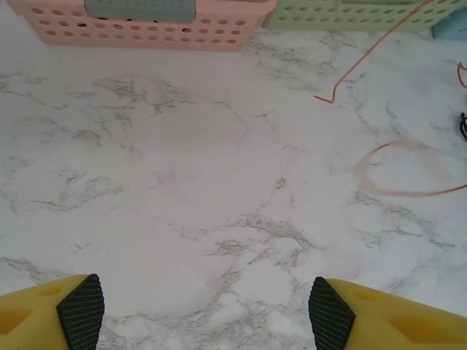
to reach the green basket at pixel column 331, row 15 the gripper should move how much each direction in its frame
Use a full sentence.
Seen from the gripper's frame, the fingertips reach the green basket at pixel column 331, row 15 by moving 11.8 centimetres right, 7.5 centimetres up and 29.0 centimetres forward.
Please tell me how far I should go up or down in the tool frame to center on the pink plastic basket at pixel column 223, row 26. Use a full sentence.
Aligning the fingers with the pink plastic basket at pixel column 223, row 26, as seen in the wrist camera, takes a vertical move of 6.6 centimetres up.
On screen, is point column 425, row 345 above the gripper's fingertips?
No.
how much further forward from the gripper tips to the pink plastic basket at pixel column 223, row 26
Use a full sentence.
In the gripper's forward direction, the gap from the tips to the pink plastic basket at pixel column 223, row 26 measures 23.8 centimetres.
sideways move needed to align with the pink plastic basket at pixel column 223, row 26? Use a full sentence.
The lateral move that lines the hand up with the pink plastic basket at pixel column 223, row 26 is 1.0 centimetres right.
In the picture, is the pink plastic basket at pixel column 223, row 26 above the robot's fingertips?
Yes.
